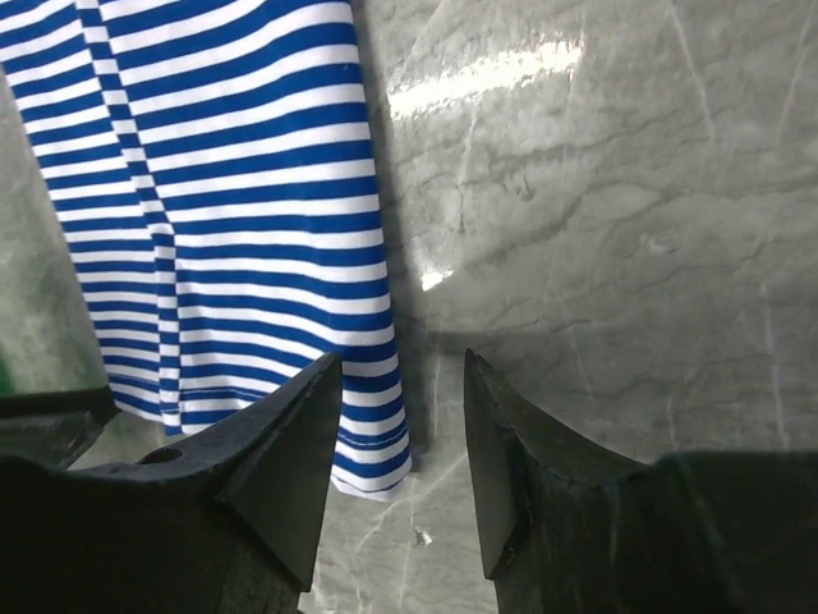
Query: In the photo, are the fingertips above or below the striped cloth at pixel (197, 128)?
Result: below
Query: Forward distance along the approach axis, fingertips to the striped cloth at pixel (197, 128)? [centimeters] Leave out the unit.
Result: 6.8
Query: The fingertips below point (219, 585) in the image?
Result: no
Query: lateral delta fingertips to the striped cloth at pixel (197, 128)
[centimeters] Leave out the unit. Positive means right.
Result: -6.9
